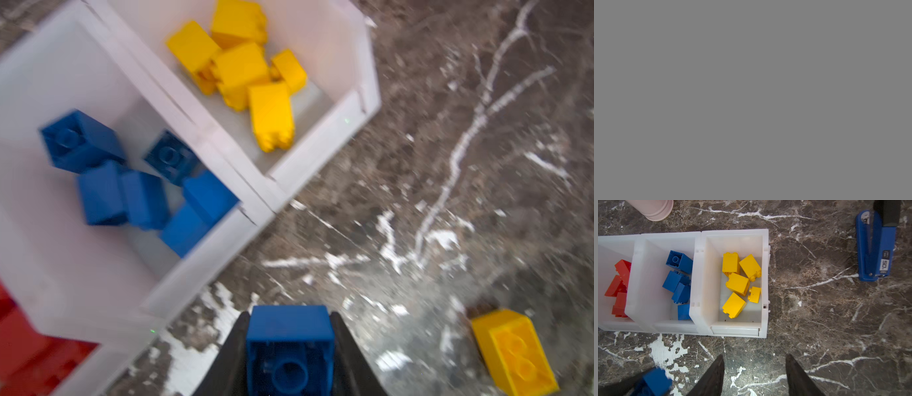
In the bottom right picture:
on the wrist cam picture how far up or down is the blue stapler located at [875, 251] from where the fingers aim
Up: 68 millimetres.

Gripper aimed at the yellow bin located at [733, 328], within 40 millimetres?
No.

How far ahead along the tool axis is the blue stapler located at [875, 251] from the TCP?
165 millimetres.

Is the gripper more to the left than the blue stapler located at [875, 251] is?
Yes.

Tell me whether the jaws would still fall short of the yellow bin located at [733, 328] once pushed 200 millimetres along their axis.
No.

